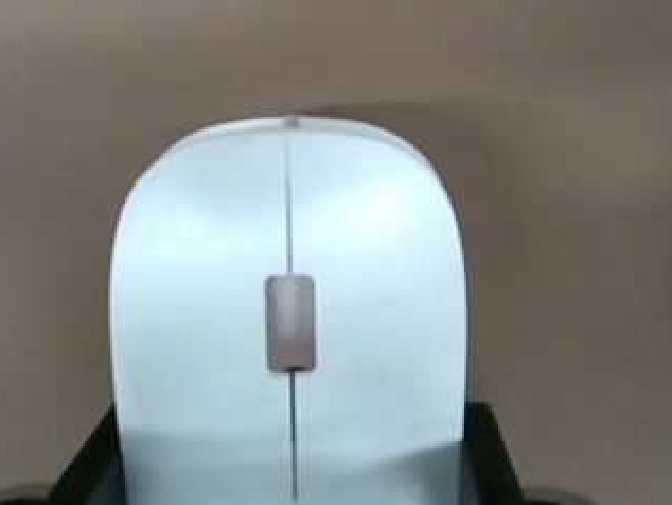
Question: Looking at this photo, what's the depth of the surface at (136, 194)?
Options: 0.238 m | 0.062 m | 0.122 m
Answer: 0.122 m

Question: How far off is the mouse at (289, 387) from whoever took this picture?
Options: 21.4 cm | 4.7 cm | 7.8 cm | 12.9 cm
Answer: 12.9 cm

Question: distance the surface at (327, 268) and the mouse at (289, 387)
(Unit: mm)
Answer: 20 mm

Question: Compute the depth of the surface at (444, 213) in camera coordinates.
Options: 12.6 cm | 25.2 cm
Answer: 12.6 cm

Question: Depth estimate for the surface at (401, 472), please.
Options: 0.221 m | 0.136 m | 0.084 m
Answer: 0.136 m

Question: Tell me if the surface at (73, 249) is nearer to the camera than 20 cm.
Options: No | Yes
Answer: Yes

